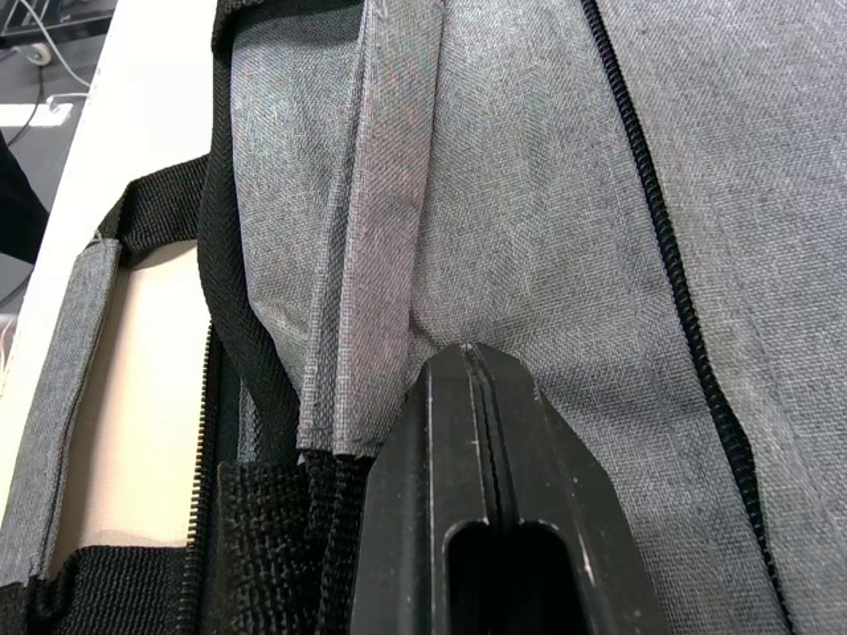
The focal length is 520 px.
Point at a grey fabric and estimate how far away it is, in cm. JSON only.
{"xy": [31, 521], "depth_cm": 11.5}
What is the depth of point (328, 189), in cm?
10.6
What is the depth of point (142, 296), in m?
0.144
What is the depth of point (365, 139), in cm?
10.0
